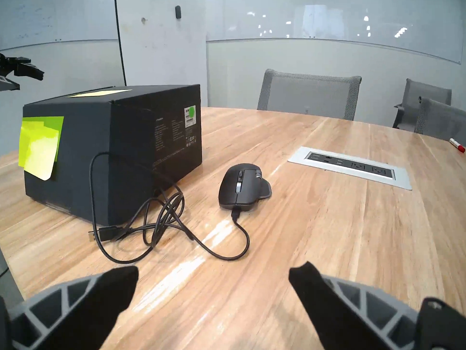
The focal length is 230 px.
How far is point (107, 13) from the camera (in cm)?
185.6
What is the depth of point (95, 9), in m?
1.759
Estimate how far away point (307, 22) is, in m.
2.095
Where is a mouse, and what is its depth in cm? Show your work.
Pixel: (244, 185)
Endpoints: (218, 201), (261, 175)
Size in pixels = sqrt((261 - 218)^2 + (201 - 175)^2) = 50 px
Physical size: about 7.5 cm
Distance from the camera = focal length * physical size / size in pixels = 230 * 7.5 / 50 = 34.5 cm
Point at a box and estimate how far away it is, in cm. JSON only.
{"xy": [150, 125], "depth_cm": 28.8}
